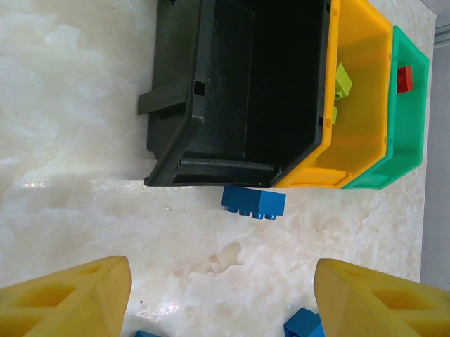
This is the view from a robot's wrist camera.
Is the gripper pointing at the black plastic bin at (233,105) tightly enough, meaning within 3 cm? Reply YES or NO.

YES

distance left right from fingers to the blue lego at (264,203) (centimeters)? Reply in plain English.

To line the gripper up with the blue lego at (264,203), it needs to move 3.4 cm right.

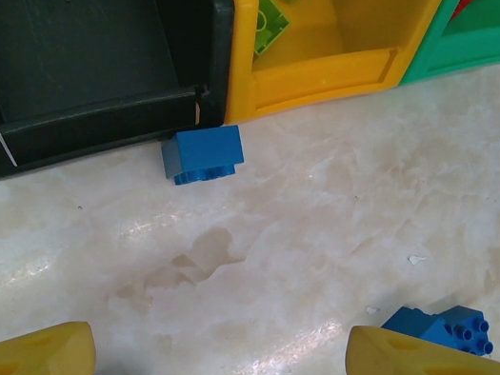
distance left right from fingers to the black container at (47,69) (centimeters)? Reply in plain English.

To line the gripper up with the black container at (47,69), it needs to move 9.5 cm left.

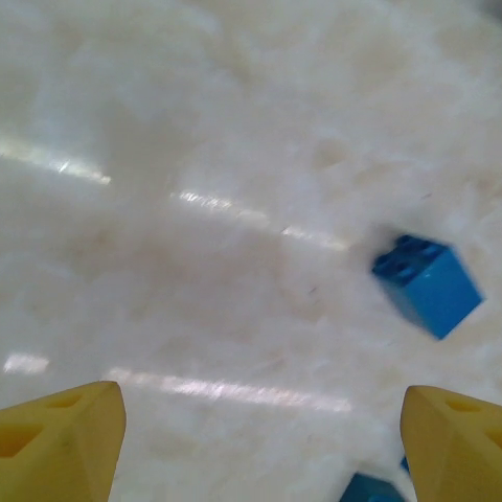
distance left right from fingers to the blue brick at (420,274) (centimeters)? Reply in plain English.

To line the gripper up with the blue brick at (420,274), it needs to move 7.4 cm right.

